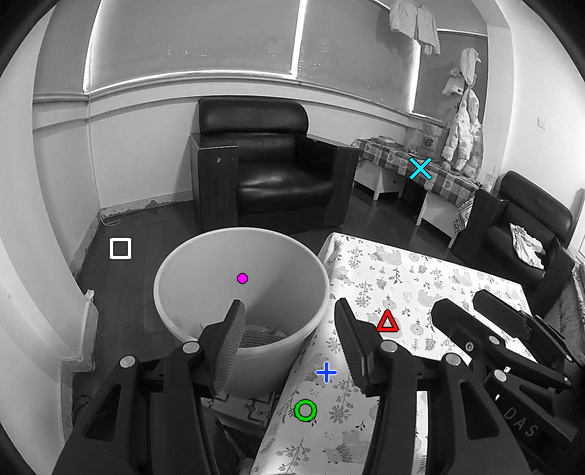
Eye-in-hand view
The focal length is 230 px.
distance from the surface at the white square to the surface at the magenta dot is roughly 117.0 cm
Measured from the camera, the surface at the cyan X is 151.8 cm away.
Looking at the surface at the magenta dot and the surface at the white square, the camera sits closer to the surface at the magenta dot.
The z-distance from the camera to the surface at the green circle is 17.3 cm.
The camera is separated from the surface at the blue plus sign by 21.1 cm.
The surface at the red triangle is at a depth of 28.6 cm.
